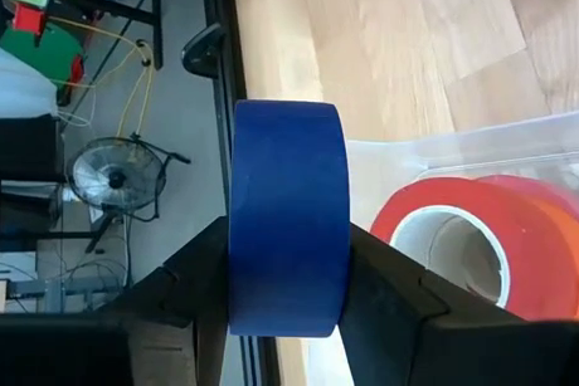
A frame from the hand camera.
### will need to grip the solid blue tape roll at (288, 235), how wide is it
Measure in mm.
about 24 mm

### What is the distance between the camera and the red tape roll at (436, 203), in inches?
about 5.7 in

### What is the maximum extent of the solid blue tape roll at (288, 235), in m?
about 0.055 m

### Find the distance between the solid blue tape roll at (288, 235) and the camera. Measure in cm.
about 8.3 cm

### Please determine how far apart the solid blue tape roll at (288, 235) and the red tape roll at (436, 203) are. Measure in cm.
about 8.6 cm

